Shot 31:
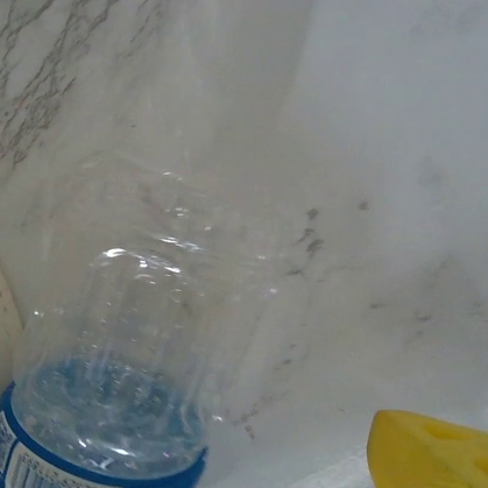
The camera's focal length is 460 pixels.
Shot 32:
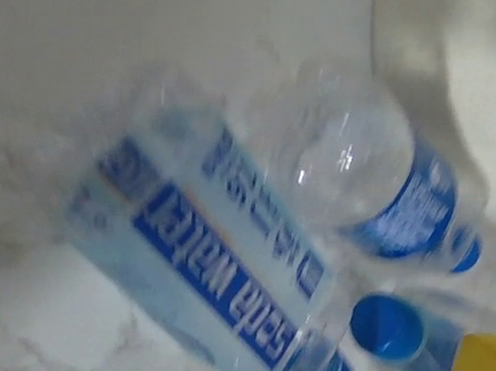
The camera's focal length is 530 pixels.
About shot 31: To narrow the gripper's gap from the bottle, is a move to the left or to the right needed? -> left
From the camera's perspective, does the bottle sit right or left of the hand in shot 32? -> right
